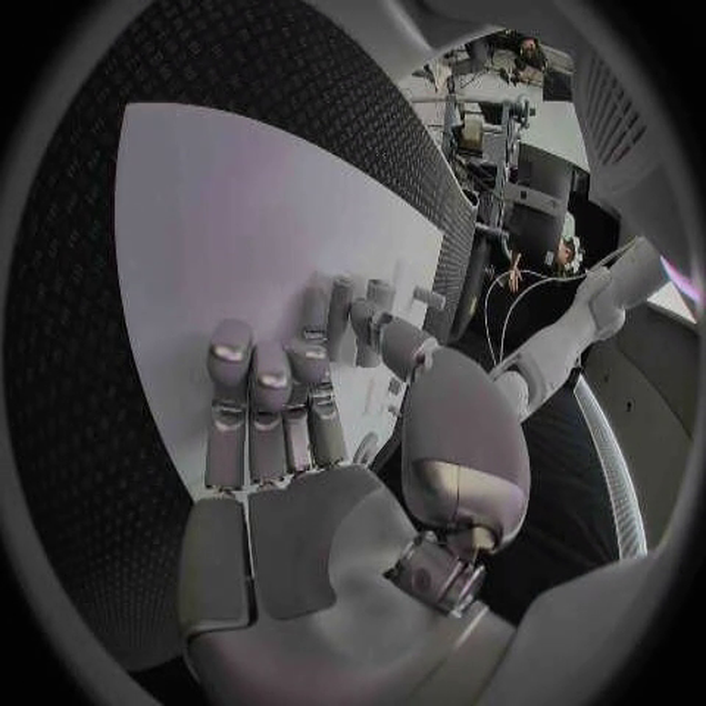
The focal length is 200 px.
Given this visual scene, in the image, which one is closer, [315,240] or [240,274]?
[240,274]

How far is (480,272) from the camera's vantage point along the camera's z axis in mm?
1145

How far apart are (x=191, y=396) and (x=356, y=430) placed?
0.716 ft

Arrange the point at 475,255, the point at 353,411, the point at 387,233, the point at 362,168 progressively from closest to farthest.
the point at 362,168 < the point at 387,233 < the point at 353,411 < the point at 475,255

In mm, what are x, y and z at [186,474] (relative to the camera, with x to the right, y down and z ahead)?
(-109, 66, 95)

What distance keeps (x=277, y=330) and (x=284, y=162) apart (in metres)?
0.081

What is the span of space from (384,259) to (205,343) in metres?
0.161

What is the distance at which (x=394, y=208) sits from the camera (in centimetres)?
17.0

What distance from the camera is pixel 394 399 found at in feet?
1.175

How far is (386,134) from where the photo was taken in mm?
131

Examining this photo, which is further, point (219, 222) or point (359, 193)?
point (359, 193)

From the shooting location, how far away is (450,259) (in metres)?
0.379

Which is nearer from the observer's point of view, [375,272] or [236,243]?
[236,243]

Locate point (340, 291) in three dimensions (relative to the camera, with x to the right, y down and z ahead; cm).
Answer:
(-0.5, -3.3, 13.2)

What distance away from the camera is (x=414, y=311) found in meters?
0.283

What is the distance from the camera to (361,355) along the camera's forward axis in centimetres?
16.4

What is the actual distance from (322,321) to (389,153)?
13.7cm

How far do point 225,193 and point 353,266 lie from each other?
0.340 feet

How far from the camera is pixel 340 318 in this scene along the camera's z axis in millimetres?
139

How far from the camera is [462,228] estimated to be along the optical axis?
1.294ft

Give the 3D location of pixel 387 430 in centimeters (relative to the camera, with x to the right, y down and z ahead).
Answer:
(8.3, 13.2, 40.0)

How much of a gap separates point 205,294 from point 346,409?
0.580 feet

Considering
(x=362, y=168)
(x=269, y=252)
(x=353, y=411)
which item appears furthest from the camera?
(x=353, y=411)
